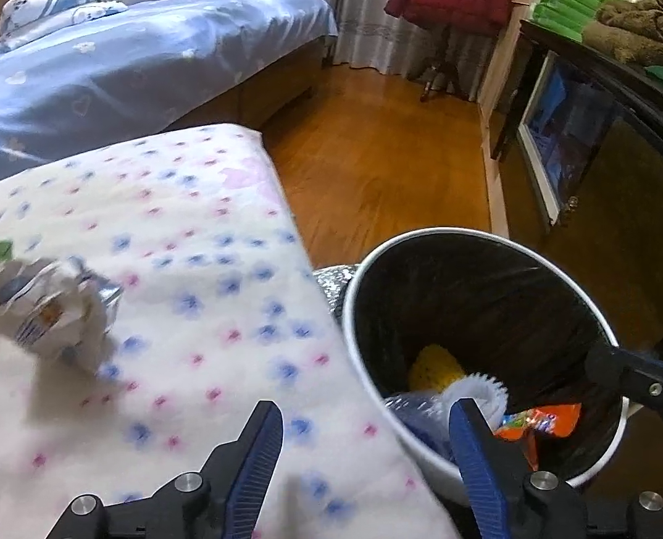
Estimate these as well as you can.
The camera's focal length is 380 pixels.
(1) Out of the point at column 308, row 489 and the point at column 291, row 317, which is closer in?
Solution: the point at column 308, row 489
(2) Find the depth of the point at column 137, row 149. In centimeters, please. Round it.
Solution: around 31 centimeters
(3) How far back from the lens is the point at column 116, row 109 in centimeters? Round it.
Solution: around 61 centimeters
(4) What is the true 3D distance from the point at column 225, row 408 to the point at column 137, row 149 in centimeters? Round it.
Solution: around 26 centimeters
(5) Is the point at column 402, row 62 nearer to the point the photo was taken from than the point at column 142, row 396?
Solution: no
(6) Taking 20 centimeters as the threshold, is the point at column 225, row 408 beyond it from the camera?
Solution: no
